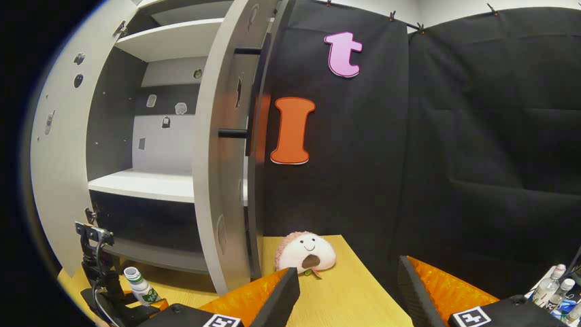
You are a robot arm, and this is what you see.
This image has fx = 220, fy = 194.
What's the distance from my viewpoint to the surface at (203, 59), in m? 0.664m.
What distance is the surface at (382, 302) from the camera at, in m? 0.448m.
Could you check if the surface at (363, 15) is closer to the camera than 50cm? No.
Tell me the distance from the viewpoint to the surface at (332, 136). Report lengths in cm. 94.8cm.
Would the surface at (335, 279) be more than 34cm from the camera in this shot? Yes.
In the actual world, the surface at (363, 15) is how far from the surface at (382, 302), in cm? 154.2cm.
